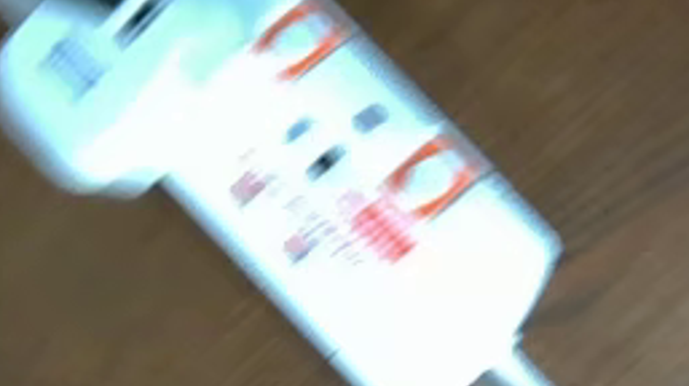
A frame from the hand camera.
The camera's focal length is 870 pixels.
pixel (449, 138) depth value (meters): 0.247
point-to-point distance pixel (449, 138)–pixel (52, 127) (meters): 0.106
distance camera to pixel (52, 127) (meters): 0.226
